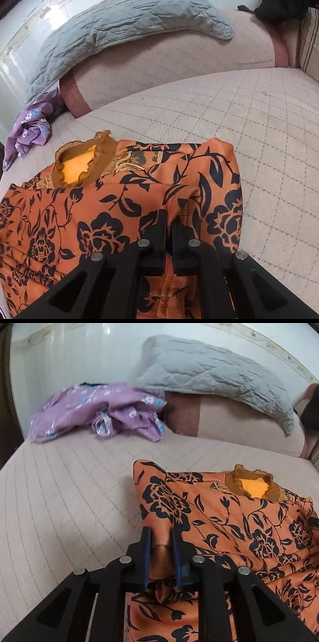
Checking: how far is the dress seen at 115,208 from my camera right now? 137 mm
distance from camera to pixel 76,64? 329 mm
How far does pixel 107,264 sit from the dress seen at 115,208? 79 mm
